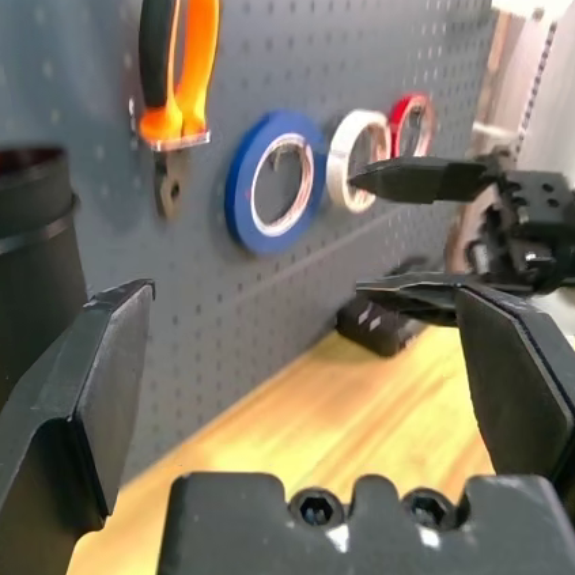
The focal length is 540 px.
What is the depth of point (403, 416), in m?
0.518
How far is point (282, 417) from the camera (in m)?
0.510
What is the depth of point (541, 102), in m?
0.828
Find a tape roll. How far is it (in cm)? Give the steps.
Pixel: (279, 131)
Opposite edges: (261, 253), (289, 111)
Span in pixels = sqrt((289 - 261)**2 + (253 - 111)**2) = 145 px
Physical span ~ 11.5 cm
Depth = focal length * physical span / span in pixels = 540 * 11.5 / 145 = 42.8 cm
